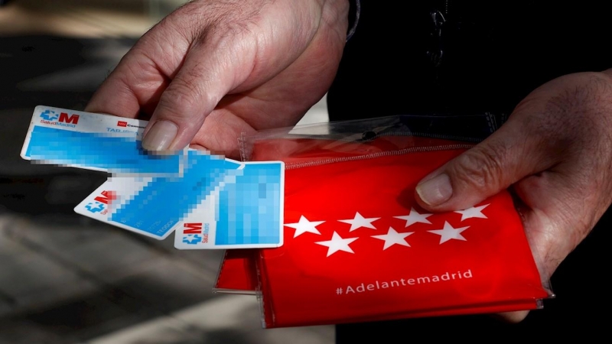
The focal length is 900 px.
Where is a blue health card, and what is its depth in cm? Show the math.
Location: (173, 195)
Edges: (122, 224), (232, 161)
Apparent size = √((232 - 122)² + (224 - 161)²) = 127 px
Actual size ≈ 7.2 cm
Depth = focal length · actual size / apparent size = 900 · 7.2 / 127 = 51.0 cm
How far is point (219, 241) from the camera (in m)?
0.490
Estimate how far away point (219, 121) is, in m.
0.604
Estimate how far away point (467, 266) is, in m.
0.466
